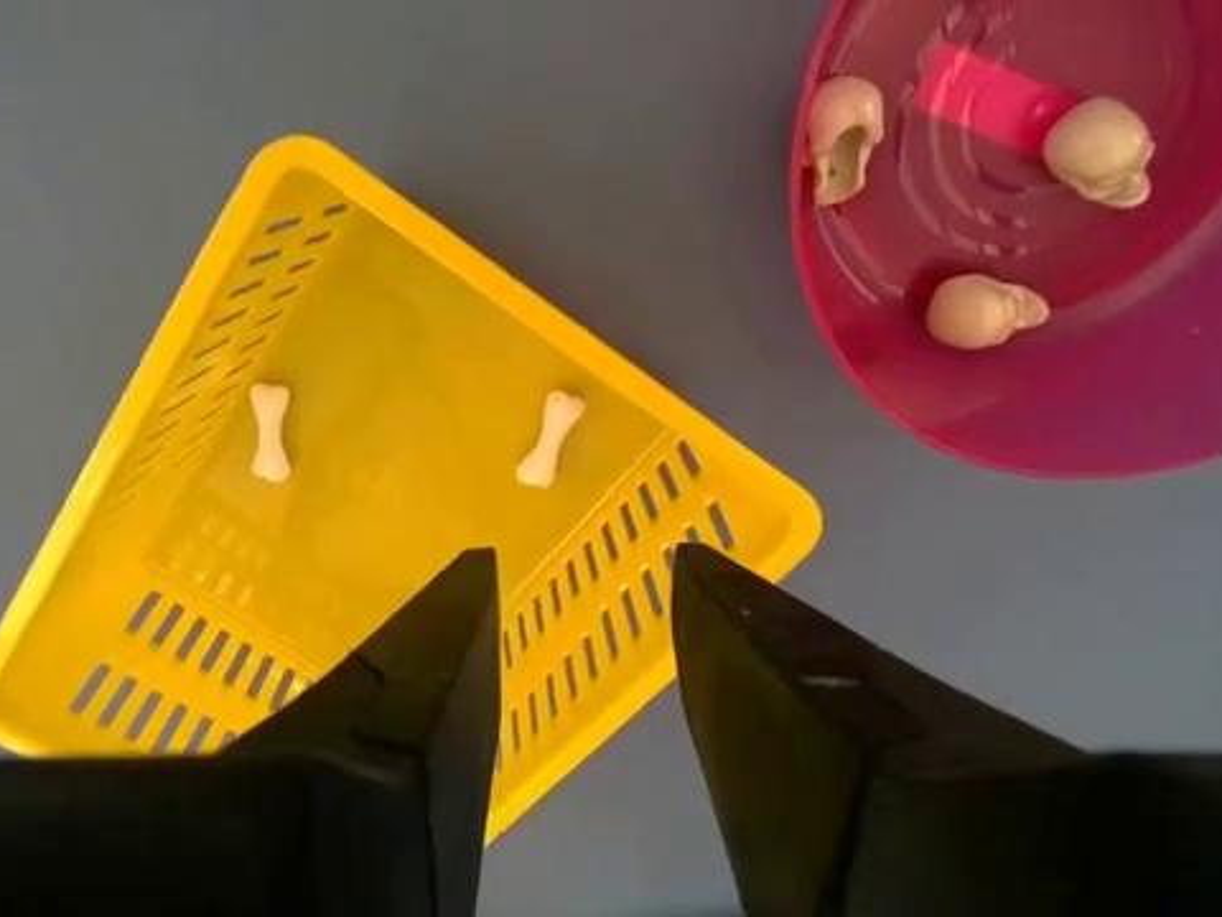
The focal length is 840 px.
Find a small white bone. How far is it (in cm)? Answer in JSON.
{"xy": [538, 469], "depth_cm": 19.8}
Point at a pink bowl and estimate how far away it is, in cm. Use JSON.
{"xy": [1164, 373], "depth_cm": 16.2}
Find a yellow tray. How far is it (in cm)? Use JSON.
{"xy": [215, 576], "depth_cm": 22.3}
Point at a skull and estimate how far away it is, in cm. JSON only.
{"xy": [1098, 143], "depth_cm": 15.2}
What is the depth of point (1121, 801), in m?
0.038
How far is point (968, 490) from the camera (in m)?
0.201
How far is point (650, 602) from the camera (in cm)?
17.4
